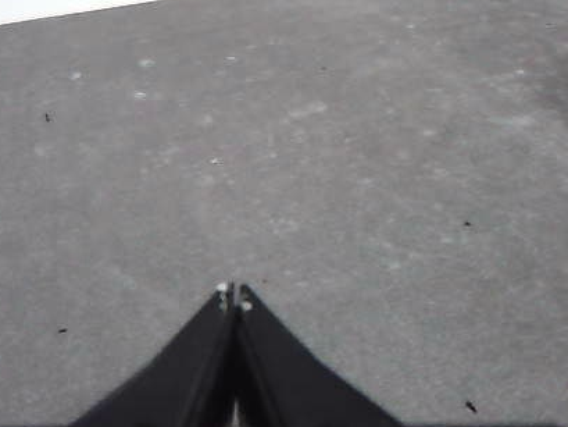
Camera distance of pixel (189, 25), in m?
About 0.662 m from the camera.
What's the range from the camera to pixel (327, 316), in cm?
30.5 cm, roughly.
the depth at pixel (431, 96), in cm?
Around 49.6 cm.
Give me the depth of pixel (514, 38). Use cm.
That's 58.8 cm.
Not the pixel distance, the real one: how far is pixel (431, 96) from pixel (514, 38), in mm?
150 mm or so.
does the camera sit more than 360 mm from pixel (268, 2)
yes
